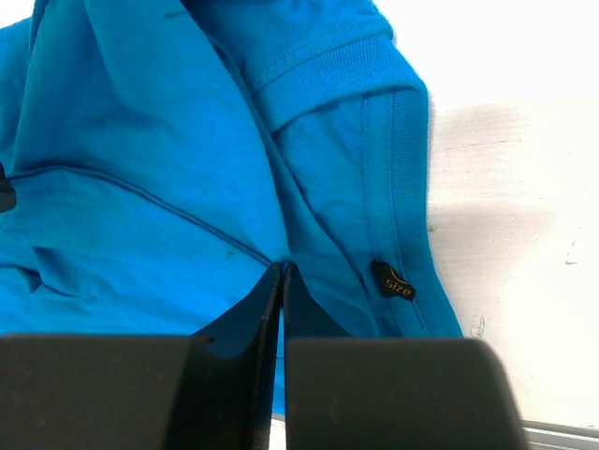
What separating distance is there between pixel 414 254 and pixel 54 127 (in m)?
0.165

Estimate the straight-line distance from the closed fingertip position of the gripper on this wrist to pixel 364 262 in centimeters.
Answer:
3.6

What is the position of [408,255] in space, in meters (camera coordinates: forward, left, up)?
(0.150, -0.044, -0.010)

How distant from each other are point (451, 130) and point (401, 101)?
0.020m

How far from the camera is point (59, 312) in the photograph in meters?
0.244

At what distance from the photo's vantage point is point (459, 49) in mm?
111

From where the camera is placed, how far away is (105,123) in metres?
0.160

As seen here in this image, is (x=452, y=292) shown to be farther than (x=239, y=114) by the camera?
Yes

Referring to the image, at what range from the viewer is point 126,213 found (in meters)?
0.177

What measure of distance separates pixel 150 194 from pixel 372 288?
11.1 cm

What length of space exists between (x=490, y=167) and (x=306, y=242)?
0.249 feet

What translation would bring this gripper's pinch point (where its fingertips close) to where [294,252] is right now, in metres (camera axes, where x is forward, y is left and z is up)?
(0.011, -0.004, 0.007)

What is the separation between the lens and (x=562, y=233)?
127 mm

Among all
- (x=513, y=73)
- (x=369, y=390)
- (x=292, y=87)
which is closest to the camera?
(x=369, y=390)

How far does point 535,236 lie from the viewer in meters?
0.130

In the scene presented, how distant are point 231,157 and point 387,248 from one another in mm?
73

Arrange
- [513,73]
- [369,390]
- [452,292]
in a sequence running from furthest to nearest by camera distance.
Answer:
[452,292] → [513,73] → [369,390]

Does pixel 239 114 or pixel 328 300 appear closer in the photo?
pixel 239 114

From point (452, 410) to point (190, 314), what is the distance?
19.2 centimetres

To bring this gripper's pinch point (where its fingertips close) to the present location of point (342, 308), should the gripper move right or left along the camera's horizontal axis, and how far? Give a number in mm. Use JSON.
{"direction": "right", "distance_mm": 26}

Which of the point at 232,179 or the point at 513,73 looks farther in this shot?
the point at 232,179

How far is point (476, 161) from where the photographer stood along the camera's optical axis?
125 mm

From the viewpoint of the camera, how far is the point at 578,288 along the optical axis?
0.134 meters

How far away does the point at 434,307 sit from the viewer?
0.511ft

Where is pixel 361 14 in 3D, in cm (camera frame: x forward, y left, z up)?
(11.2, -1.9, 6.7)

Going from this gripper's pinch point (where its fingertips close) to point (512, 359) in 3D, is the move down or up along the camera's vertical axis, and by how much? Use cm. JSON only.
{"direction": "down", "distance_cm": 3.9}

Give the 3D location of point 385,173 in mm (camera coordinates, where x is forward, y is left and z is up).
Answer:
(138, -32, 21)
